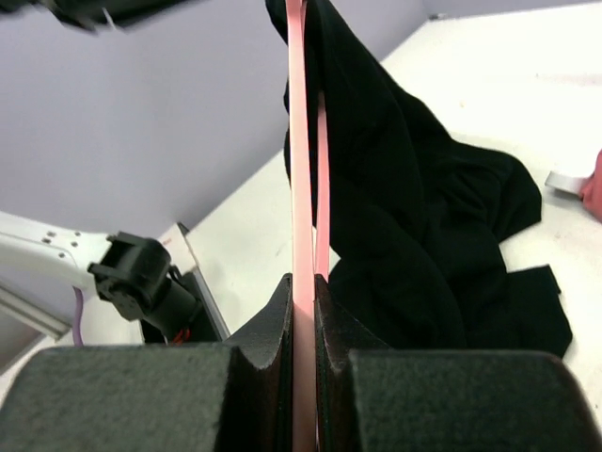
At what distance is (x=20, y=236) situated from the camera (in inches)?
16.18

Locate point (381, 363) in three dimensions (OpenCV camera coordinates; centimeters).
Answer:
(0.7, 1.2, 3.4)

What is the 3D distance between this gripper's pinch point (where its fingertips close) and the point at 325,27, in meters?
0.140

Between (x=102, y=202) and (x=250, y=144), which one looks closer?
(x=102, y=202)

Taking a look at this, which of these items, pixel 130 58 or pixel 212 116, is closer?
pixel 130 58

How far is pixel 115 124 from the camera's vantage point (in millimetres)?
650

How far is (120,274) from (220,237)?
0.819ft

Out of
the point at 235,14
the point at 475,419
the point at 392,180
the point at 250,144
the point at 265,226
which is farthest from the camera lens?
the point at 250,144

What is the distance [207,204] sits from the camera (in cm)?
78.3

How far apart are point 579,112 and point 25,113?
78.0 cm

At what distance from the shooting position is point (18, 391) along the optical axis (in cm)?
3.2

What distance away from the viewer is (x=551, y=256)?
32.1 centimetres

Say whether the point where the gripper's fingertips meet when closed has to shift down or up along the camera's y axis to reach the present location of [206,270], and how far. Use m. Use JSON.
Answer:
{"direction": "down", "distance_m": 0.046}

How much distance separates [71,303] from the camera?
28.92 inches

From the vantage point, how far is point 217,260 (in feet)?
2.012

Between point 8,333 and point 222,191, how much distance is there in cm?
51.7

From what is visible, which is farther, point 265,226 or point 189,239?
point 189,239

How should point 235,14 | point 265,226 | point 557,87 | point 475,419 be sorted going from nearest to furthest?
point 475,419 < point 557,87 < point 265,226 < point 235,14

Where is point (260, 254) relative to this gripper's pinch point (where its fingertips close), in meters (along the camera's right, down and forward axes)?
(-0.071, 0.017, 0.410)

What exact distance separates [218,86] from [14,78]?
31.7 centimetres

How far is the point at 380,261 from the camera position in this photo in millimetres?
280

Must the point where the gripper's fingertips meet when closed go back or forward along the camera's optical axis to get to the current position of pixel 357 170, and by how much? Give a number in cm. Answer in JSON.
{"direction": "forward", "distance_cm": 11.4}

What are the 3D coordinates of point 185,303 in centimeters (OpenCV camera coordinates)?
(-16.6, 9.7, 50.1)

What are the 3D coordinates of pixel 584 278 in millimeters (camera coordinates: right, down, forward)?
(223, 38, 295)

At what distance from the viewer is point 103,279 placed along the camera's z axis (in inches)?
16.52

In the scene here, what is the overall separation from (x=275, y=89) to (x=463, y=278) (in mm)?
588

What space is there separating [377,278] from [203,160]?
0.559 meters
